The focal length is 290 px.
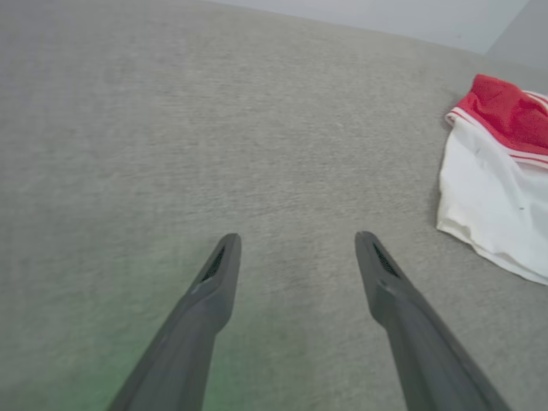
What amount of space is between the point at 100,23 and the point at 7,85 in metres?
0.083

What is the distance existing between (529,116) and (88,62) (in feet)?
1.059

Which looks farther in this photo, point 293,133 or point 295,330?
point 293,133

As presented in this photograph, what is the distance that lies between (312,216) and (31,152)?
14.0 cm

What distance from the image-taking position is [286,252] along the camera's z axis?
0.465 ft

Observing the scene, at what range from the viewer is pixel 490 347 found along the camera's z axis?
0.469ft

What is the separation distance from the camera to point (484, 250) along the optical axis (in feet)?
0.547

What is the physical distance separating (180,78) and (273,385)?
0.182 meters

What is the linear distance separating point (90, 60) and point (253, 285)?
0.572ft

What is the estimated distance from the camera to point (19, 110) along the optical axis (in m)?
0.155

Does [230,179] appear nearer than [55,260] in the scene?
No

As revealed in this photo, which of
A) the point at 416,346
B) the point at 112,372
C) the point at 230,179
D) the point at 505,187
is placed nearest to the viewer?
the point at 416,346

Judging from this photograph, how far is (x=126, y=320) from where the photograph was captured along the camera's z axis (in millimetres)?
116

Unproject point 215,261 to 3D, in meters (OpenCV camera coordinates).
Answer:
(-0.018, 0.018, 0.093)

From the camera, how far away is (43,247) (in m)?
0.124

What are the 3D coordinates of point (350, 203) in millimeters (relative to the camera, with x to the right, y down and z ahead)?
(44, -1, 164)

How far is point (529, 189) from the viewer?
18.9 centimetres

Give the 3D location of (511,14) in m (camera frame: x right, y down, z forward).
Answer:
(0.488, -0.393, 0.522)

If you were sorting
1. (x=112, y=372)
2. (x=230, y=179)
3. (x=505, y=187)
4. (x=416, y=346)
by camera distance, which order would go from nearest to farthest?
(x=416, y=346) → (x=112, y=372) → (x=230, y=179) → (x=505, y=187)

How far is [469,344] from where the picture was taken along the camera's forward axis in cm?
14.1

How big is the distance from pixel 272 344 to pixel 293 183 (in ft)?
0.270

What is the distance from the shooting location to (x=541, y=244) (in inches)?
6.81

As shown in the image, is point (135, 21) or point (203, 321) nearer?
point (203, 321)
